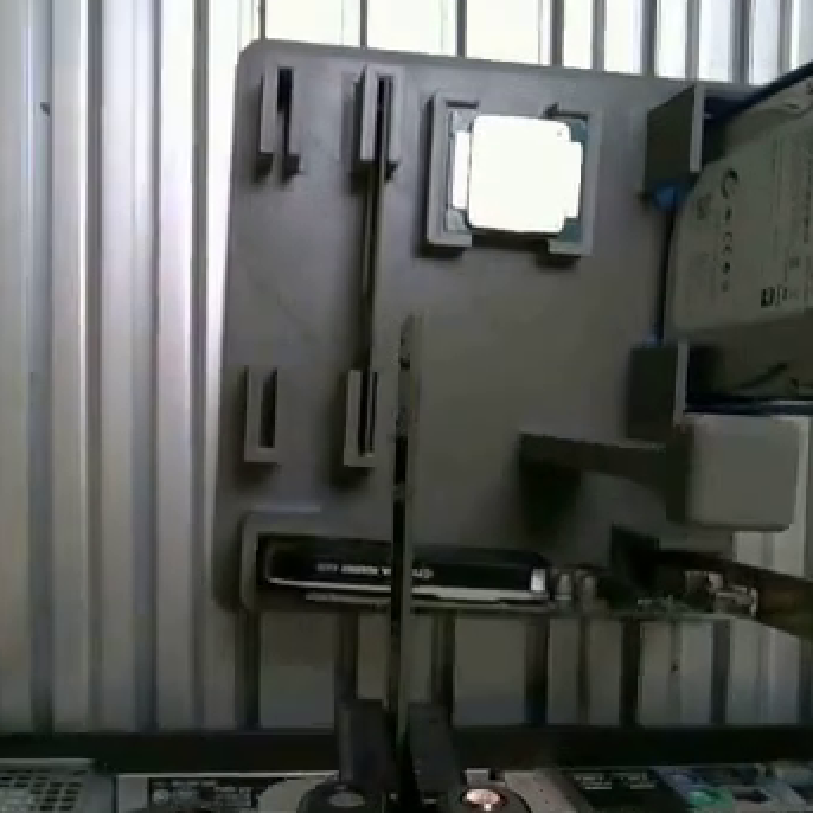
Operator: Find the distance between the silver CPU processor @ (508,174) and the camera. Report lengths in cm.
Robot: 34.4 cm
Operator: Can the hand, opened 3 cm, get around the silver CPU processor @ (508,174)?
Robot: no
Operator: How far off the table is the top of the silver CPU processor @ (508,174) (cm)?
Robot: 2.6 cm
